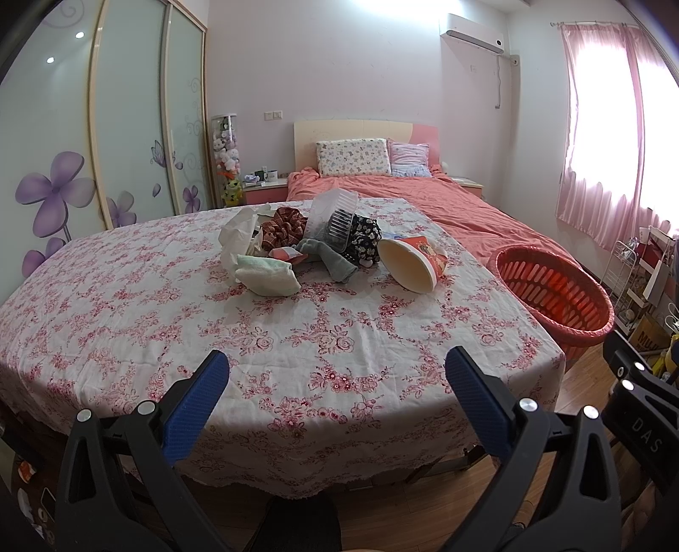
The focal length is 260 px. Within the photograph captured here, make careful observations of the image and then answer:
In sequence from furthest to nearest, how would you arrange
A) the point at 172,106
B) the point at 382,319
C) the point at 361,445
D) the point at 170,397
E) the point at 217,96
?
1. the point at 217,96
2. the point at 172,106
3. the point at 382,319
4. the point at 361,445
5. the point at 170,397

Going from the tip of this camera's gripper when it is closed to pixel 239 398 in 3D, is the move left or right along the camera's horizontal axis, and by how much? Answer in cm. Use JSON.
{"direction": "left", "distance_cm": 7.9}

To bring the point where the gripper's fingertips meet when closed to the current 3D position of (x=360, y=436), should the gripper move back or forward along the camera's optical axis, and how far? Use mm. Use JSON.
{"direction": "forward", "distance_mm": 53}

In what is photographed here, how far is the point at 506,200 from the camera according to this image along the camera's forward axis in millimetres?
2765

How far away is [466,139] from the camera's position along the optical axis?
2.48 meters

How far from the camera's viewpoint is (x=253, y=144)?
2260mm

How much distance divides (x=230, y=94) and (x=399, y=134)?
175.4cm

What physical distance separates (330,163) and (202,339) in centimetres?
223.1

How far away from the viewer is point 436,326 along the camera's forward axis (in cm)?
26.0

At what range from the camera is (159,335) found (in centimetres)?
23.9

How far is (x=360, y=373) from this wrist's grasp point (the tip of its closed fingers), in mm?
95

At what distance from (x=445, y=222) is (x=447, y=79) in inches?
84.70

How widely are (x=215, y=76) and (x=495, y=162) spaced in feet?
11.00

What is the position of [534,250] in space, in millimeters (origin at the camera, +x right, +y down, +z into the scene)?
(416, -57, 440)

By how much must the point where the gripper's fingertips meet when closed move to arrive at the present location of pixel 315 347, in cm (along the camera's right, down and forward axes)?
(-2.1, 3.1, 10.8)

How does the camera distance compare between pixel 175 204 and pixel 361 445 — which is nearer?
pixel 361 445

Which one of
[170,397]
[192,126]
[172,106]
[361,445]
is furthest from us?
[192,126]

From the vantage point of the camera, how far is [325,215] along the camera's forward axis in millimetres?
358

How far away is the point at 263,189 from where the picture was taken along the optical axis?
2158 millimetres

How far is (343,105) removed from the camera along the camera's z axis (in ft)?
7.19

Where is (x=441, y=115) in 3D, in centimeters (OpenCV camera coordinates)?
(114.1, -177.4, 232.1)

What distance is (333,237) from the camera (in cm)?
34.4

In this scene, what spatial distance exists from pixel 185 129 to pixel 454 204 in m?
2.18

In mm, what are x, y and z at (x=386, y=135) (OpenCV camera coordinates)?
(482, -1406, 2299)

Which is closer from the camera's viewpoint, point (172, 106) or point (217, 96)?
point (172, 106)

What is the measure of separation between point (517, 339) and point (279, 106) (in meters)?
2.66

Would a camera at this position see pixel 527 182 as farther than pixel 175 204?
Yes
